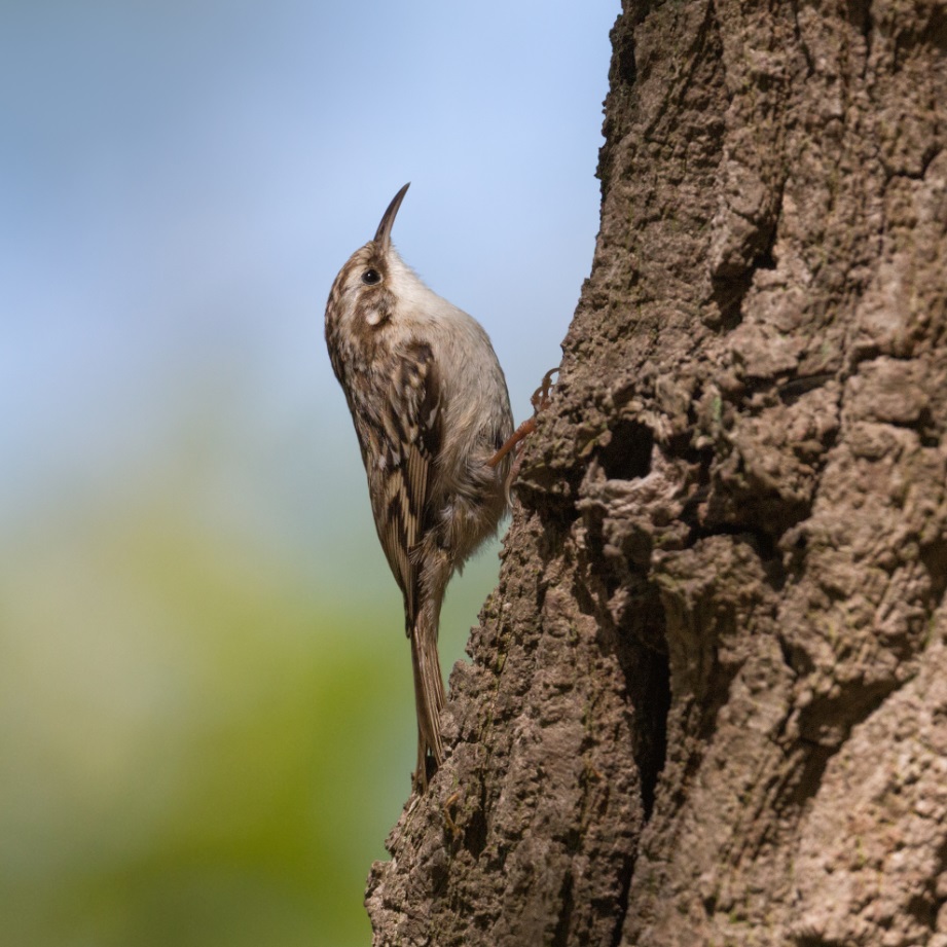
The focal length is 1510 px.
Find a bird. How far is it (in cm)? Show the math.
Pixel: (420, 441)
Edges: (395, 194), (424, 791)
Size in the image = sqrt((424 - 395)^2 + (791 - 194)^2) = 598 px
Actual size: about 12.0 cm
Distance from the camera = focal length * actual size / size in the image = 1510 * 12.0 / 598 = 30.3 cm
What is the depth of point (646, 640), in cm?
18.3
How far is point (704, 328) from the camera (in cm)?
18.2
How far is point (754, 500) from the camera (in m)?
0.17
